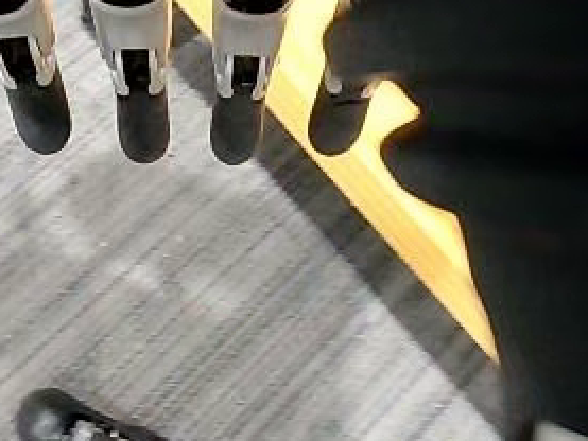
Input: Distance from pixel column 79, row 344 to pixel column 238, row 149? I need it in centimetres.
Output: 41.2 cm.
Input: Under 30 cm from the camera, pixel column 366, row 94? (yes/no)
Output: Yes.
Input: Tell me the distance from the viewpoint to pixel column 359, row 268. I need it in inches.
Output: 24.6 in.
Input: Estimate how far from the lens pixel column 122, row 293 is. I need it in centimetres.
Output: 55.8 cm.
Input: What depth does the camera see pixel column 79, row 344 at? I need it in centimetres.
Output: 53.9 cm.
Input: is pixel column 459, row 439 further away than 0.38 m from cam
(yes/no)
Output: Yes.
